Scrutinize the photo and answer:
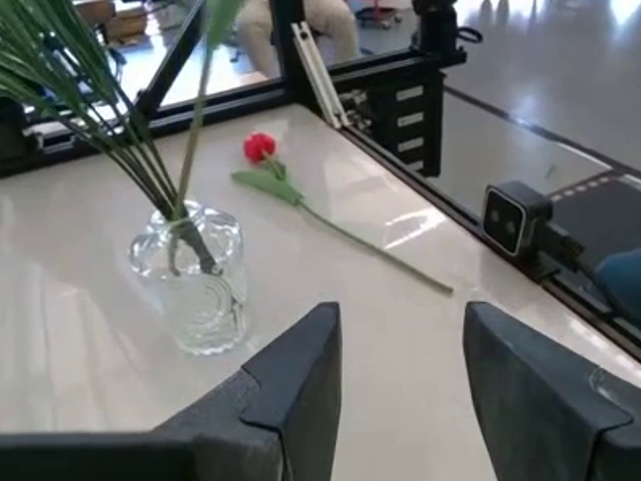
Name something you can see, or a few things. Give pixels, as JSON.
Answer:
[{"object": "clear glass vase", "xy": [191, 291]}]

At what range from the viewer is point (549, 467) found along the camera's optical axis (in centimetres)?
6.8

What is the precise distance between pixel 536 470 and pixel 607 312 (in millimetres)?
323

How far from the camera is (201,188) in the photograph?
564 millimetres

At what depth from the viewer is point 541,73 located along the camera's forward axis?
2.978 metres

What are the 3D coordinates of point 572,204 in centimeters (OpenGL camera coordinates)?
(92.9, 13.4, -186.8)

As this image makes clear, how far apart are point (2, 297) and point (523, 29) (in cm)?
408.1

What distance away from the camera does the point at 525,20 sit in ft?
12.823

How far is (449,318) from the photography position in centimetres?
36.4

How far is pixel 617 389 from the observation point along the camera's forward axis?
0.216 feet

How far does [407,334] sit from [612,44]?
374.4 cm

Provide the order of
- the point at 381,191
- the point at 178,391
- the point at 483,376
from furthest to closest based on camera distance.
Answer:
the point at 381,191 → the point at 178,391 → the point at 483,376

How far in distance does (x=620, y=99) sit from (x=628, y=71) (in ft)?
1.413

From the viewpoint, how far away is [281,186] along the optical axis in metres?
0.530

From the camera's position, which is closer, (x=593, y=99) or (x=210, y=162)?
(x=210, y=162)

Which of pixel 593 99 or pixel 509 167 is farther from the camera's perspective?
pixel 593 99

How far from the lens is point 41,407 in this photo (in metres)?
0.340

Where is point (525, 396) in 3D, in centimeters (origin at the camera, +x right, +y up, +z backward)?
(3.0, -2.3, -7.4)
